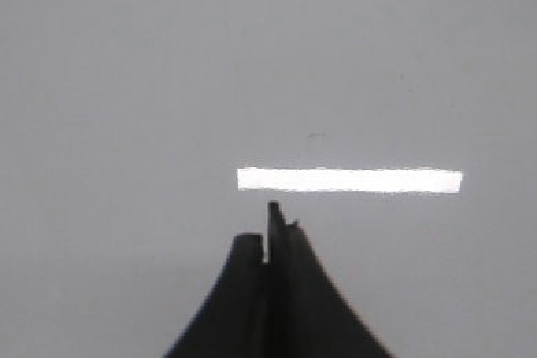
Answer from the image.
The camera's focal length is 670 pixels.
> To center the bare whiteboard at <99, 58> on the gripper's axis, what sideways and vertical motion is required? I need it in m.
left 0.089 metres; down 0.034 metres
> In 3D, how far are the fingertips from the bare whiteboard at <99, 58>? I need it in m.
approx. 0.259 metres
